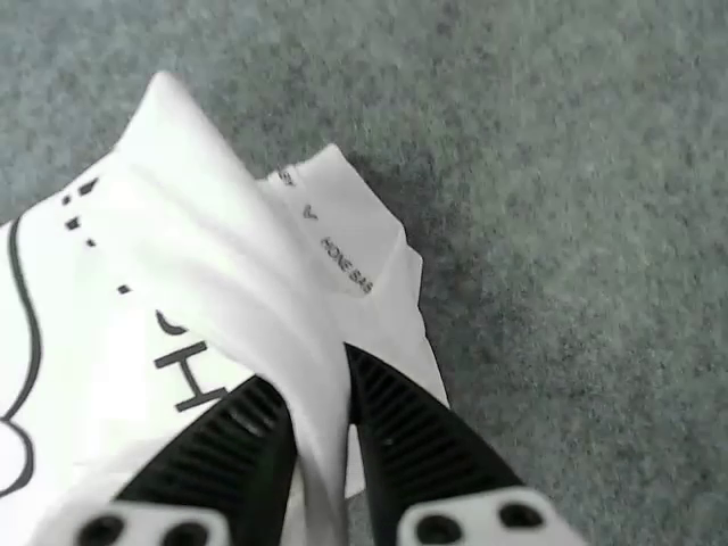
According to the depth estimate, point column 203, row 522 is 0.07 meters from the camera.
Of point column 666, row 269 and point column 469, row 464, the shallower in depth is point column 469, row 464.
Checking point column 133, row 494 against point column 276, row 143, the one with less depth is point column 133, row 494.
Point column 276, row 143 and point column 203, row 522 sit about 0.15 meters from each other.
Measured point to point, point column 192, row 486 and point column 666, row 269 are 0.19 meters apart.
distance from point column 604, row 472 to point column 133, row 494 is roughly 0.17 meters
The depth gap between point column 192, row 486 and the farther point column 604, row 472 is 0.11 meters.
